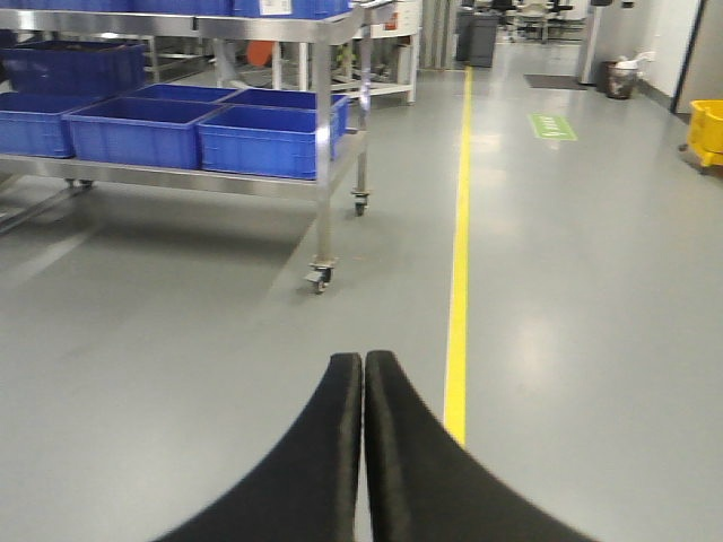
Estimate the depth separation of the spot at pixel column 482, row 181 relative to the spot at pixel column 206, row 213.
=> 55 cm
Is it the case that the spot at pixel column 31, row 340 is closer to the camera than the spot at pixel column 179, row 224? Reply YES or NO.
=> YES
What depth would a depth sensor at the camera report for the spot at pixel column 678, row 192?
=> 308 cm
From the camera, how far is the spot at pixel column 280, row 115?
=> 219 cm
Depth reading at the spot at pixel column 168, row 102?
=> 225 cm
